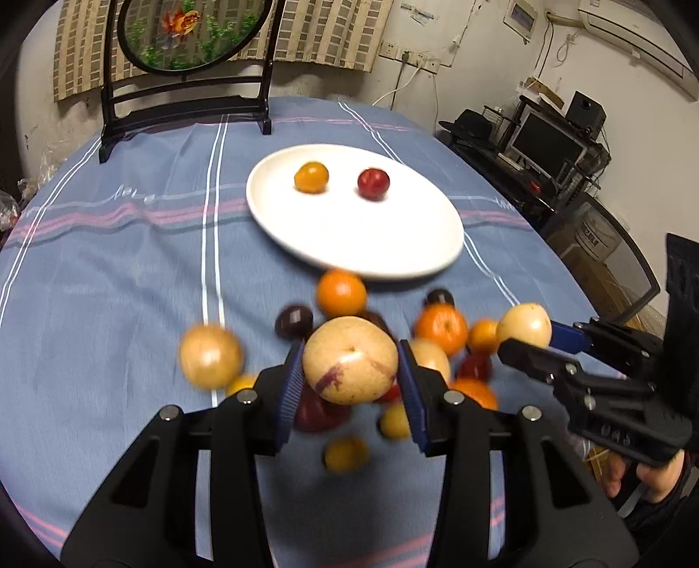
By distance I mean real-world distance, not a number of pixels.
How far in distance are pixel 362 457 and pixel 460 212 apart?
0.352 metres

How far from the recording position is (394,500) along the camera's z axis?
0.127 metres

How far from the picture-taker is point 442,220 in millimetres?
323

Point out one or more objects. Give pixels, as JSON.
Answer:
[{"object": "desk", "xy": [109, 284]}]

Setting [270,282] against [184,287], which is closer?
[184,287]

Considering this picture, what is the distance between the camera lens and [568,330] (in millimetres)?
135

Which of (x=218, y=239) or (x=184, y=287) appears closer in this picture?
(x=184, y=287)

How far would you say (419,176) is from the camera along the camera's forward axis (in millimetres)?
363

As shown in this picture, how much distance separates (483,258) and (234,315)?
29.6 centimetres

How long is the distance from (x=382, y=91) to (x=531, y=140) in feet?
2.897

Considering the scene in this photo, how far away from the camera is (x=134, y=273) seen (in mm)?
178

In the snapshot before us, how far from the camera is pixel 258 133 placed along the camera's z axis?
0.439m

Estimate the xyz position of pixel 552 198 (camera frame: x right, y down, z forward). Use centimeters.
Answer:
(82.9, -32.0, 82.6)

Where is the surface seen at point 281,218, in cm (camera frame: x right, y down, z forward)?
(-7.1, -6.1, 26.9)

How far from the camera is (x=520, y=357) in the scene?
128 millimetres

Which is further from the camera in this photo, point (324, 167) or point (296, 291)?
point (324, 167)

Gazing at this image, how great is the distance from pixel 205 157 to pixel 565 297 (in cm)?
58.8

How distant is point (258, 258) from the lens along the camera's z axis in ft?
0.780
